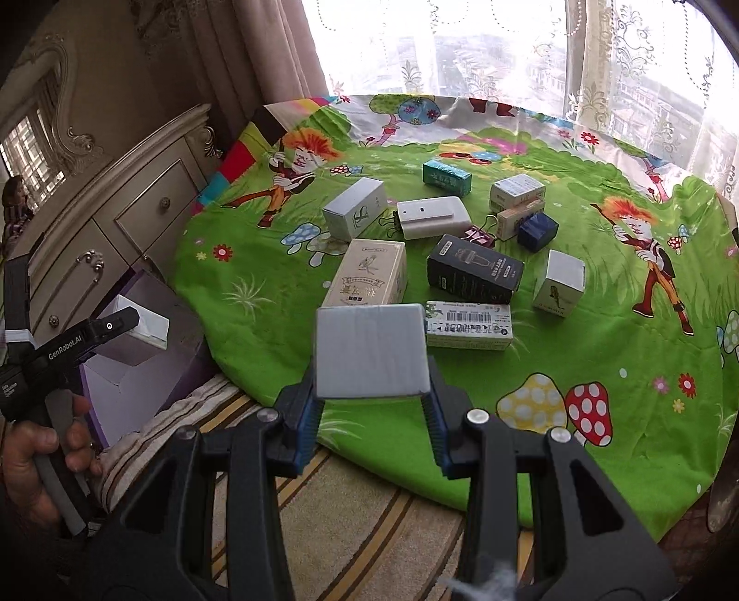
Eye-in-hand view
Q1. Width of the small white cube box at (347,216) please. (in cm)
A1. 5.2 cm.

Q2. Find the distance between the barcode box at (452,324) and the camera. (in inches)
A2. 8.7 in.

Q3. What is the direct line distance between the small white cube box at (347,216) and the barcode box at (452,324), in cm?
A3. 17.2 cm.

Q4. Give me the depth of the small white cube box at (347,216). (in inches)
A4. 12.4 in.

